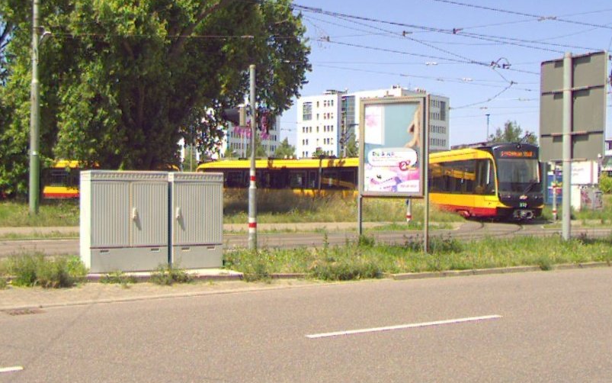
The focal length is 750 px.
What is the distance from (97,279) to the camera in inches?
447

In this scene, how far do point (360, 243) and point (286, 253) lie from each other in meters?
2.27

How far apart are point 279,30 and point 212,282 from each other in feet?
116

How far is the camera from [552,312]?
9479 mm

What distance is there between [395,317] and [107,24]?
19.7m

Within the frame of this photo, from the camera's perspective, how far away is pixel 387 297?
10570mm

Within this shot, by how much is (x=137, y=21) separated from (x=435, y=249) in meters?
15.0

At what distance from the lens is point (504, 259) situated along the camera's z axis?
602 inches

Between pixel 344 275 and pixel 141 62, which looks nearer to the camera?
pixel 344 275

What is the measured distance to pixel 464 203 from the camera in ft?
118

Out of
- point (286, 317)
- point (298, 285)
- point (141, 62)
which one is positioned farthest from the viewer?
point (141, 62)

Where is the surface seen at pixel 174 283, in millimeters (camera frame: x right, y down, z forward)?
(-2041, 1357, 11379)

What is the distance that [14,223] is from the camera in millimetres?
21301

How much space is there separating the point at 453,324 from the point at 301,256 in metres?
5.39

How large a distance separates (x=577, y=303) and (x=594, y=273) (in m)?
3.94

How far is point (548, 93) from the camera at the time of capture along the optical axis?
19290mm

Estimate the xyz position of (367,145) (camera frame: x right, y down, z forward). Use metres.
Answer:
(1.22, -0.91, 15.67)

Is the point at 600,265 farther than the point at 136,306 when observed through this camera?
Yes

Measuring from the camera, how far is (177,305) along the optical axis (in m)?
9.51

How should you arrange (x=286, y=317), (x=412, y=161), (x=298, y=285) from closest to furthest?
(x=286, y=317), (x=298, y=285), (x=412, y=161)

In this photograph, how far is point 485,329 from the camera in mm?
8124

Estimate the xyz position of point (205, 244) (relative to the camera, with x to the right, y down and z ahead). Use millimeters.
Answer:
(-1792, 895, 13062)

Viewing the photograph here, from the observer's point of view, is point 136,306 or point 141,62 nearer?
point 136,306
